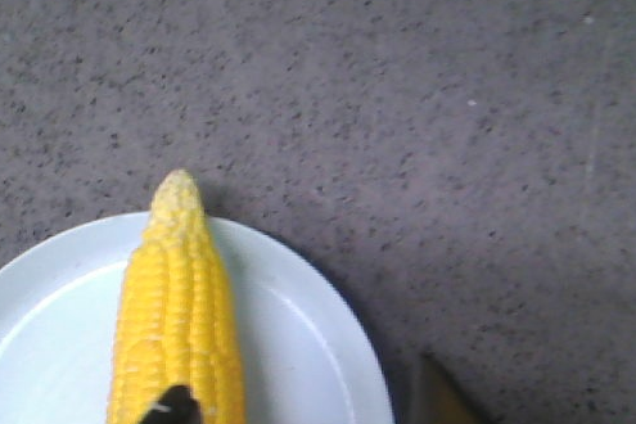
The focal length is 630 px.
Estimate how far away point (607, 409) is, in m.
0.241
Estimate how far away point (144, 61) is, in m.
0.298
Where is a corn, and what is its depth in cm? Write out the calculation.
Pixel: (177, 323)
Edge pixels: (113, 377), (240, 372)
Span in pixels = √((240 - 113)² + (377 - 372)²) = 127 px
Actual span ≈ 4.2 cm
Depth = focal length × actual span / span in pixels = 630 × 4.2 / 127 = 20.8 cm
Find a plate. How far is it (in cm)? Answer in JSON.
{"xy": [3, 416], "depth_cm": 25.0}
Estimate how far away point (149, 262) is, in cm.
22.2
